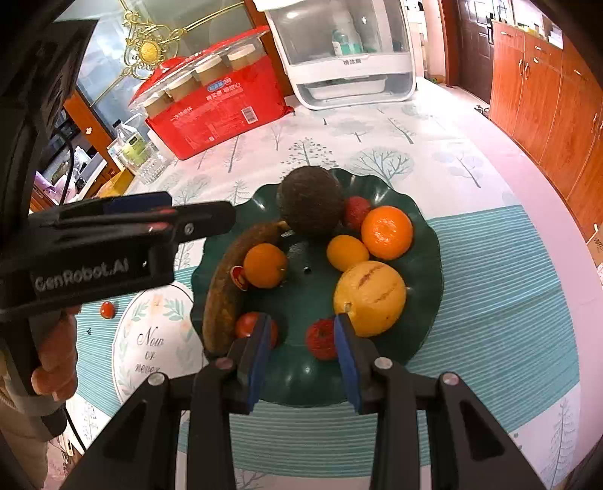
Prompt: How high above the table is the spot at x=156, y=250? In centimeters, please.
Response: 15.8 cm

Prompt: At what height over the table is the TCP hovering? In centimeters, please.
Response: 6.9 cm

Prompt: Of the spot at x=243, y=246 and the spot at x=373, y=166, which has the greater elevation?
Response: the spot at x=243, y=246

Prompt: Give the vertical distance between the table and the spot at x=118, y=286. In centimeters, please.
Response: 16.1 cm

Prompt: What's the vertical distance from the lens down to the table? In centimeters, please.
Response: 19.4 cm

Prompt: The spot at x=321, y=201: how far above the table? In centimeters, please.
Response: 6.0 cm

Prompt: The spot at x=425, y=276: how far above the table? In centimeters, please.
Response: 2.3 cm

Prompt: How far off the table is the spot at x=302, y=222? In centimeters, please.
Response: 4.6 cm

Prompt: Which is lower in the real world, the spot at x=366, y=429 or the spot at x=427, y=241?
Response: the spot at x=366, y=429

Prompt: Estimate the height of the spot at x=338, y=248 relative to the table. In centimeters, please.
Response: 3.4 cm

